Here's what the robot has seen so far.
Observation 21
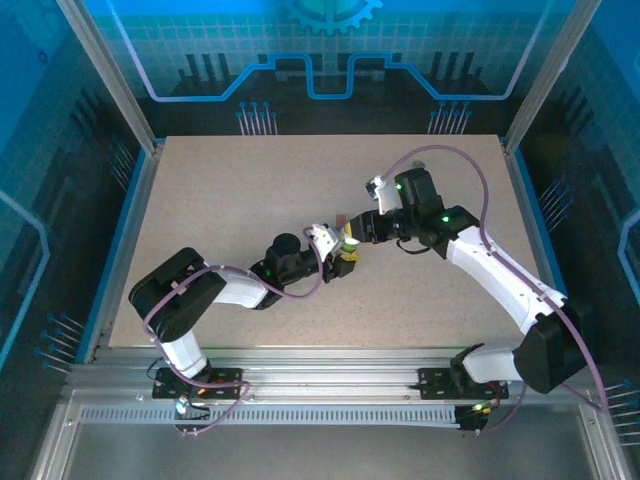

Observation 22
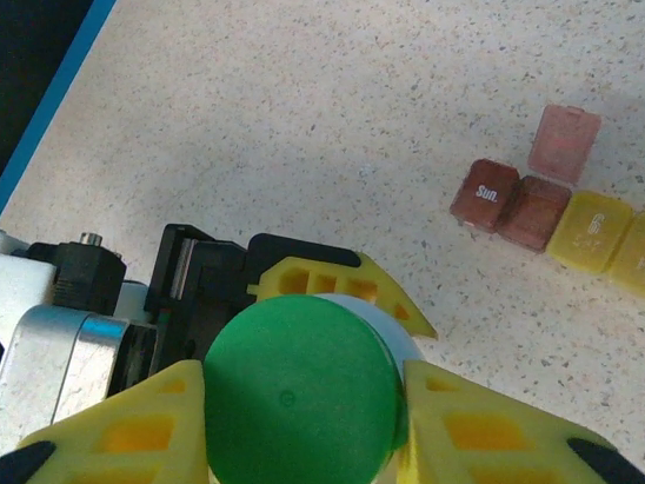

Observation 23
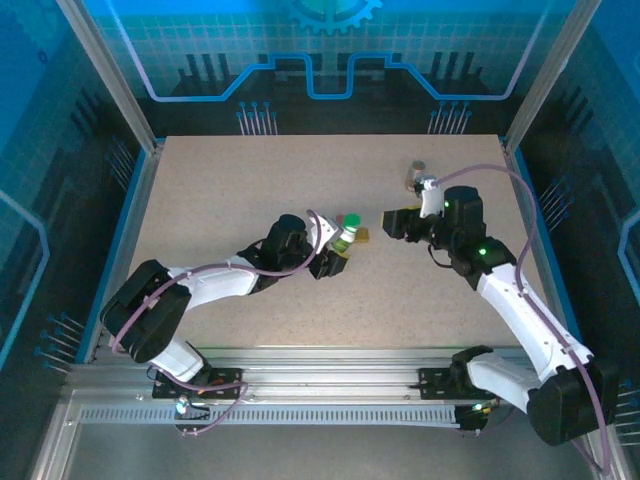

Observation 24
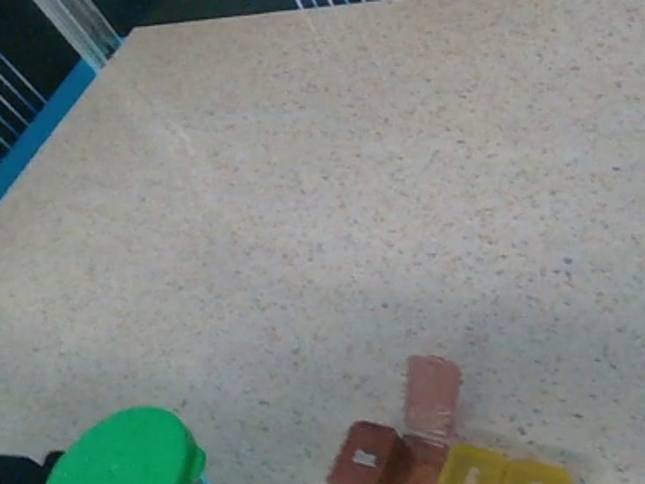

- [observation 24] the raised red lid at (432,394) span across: 28 millimetres
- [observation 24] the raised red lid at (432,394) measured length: 41 millimetres
